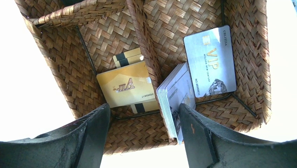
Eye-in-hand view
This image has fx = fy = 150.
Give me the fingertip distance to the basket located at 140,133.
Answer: 63 mm.
